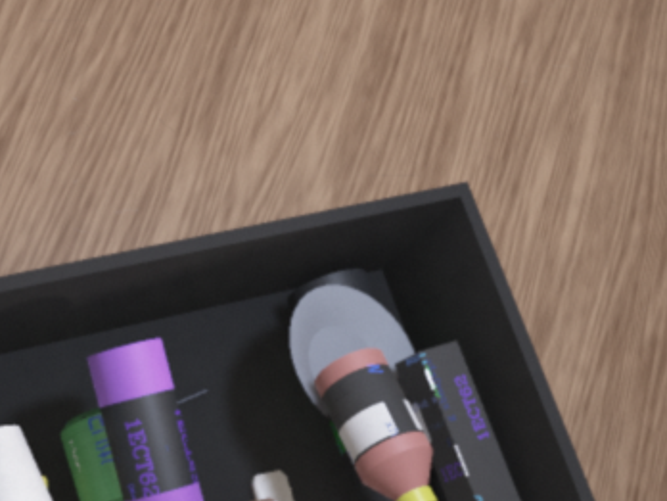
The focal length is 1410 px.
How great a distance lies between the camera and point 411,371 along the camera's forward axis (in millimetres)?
1201

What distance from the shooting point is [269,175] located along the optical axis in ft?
4.476

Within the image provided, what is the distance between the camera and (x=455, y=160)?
1.451m

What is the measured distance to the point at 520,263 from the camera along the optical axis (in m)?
1.431

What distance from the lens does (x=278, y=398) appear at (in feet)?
4.181

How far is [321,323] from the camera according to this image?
3.958 feet

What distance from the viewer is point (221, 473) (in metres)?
1.226
